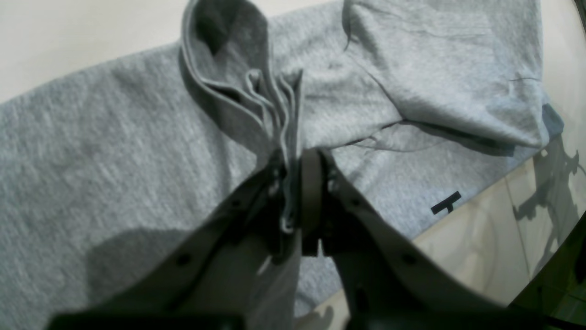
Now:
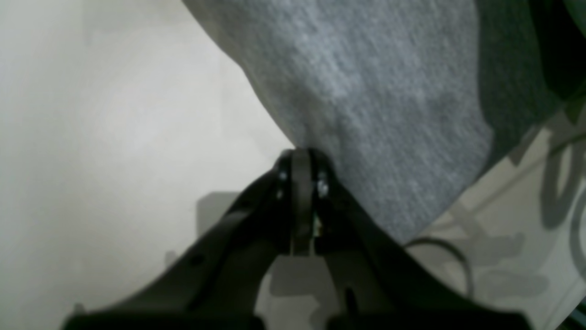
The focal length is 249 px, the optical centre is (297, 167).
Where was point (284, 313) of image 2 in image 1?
out of view
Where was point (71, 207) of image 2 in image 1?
out of view
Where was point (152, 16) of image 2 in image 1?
out of view
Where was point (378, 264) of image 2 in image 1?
on the gripper
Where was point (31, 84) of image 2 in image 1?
out of view
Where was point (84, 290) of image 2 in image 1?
out of view
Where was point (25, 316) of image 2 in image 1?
out of view
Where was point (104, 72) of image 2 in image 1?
out of view
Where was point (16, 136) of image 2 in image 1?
out of view
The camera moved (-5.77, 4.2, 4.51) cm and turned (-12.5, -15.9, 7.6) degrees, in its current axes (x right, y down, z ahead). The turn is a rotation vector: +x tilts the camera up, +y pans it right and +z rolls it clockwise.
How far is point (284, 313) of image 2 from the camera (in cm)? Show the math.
In image 1: out of view, so can't triangulate
Estimated depth ~ 14.8 cm
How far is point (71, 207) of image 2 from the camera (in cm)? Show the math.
In image 1: out of view, so can't triangulate
Estimated depth ~ 12.1 cm
